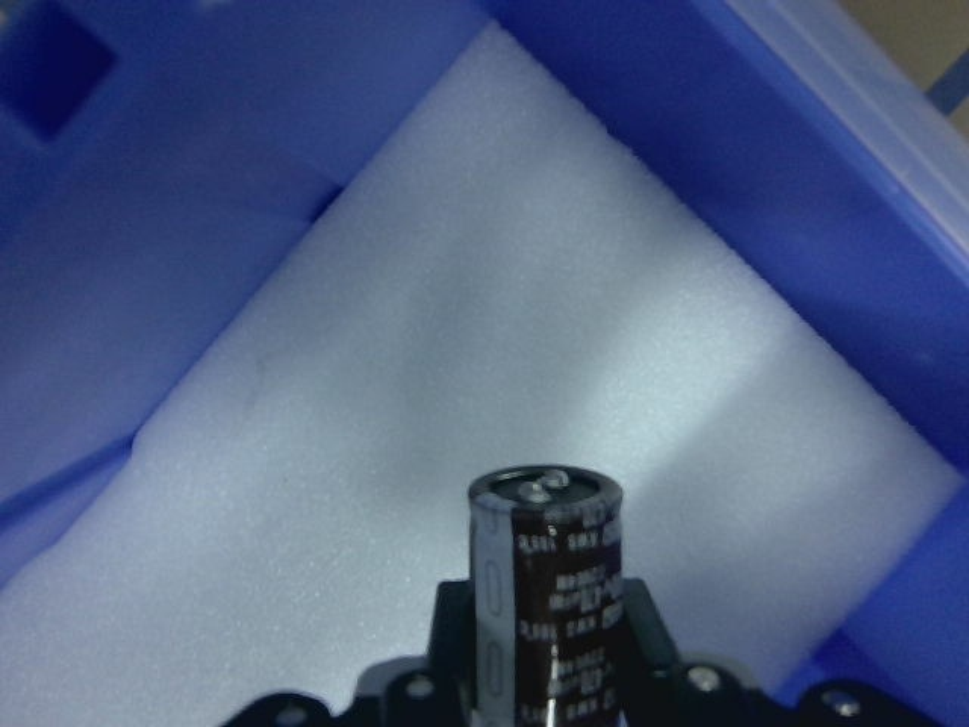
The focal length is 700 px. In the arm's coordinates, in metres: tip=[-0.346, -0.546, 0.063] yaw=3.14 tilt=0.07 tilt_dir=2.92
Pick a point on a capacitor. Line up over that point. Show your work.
Capacitor: pixel (547, 556)
Going straight down, the gripper lands at: (541, 622)
Gap right in the picture ≈ -0.002 m
Gap up in the picture ≈ 0.025 m
Picture right, in the arm's axes = (cos(yaw), sin(yaw)) = (cos(3.14), sin(3.14)) = (-1.000, 0.002)
Picture up, in the arm's axes = (-sin(yaw), cos(yaw)) = (-0.002, -1.000)
Move = gap right * picture right + gap up * picture up = -0.002 * (-1.000, 0.002) + 0.025 * (-0.002, -1.000) = (0.002, -0.025) m
Target = tip + move = (-0.346, -0.546) + (0.002, -0.025) = (-0.344, -0.571) m
Length of the move = sqrt(0.002^2 + (-0.025)^2) = 0.025 m
Lined up to begin with (within 0.02 m)? 0.025 >= 0.02, so no
